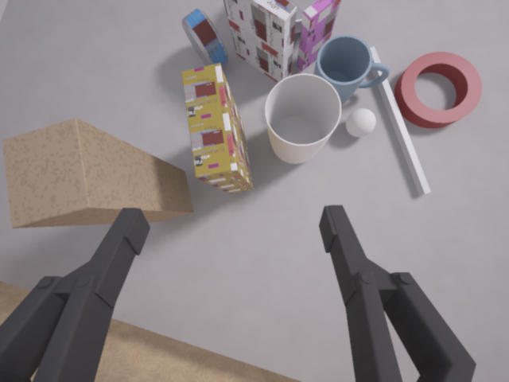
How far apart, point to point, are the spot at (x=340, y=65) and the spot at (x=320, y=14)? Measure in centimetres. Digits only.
10

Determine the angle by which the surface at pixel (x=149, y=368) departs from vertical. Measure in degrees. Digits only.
0

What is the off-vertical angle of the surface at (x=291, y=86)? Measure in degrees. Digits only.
1

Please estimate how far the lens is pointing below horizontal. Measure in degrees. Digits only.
82

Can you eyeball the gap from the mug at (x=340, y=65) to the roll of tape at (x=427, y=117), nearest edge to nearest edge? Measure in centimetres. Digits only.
3

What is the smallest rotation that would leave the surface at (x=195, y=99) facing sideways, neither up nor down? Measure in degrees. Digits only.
90

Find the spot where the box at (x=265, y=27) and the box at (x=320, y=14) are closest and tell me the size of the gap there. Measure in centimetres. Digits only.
2

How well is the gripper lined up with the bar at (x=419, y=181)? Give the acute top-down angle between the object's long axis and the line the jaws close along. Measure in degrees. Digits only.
75

